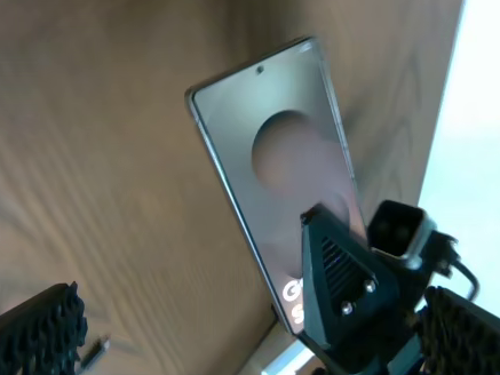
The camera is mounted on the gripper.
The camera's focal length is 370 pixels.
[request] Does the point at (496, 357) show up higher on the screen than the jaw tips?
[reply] no
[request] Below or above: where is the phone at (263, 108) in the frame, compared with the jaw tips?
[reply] above
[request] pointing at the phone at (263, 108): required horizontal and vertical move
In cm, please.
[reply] 0.2 cm to the right, 2.1 cm up
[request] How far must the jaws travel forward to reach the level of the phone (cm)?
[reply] 11.0 cm
